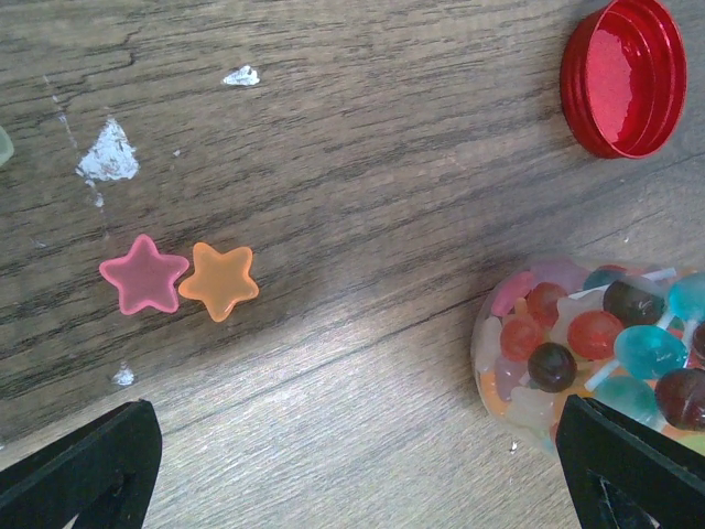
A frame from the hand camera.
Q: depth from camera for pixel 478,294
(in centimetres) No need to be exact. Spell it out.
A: Seventeen centimetres
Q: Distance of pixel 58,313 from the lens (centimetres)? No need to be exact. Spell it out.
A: Eleven centimetres
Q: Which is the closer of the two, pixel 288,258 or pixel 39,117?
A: Pixel 39,117
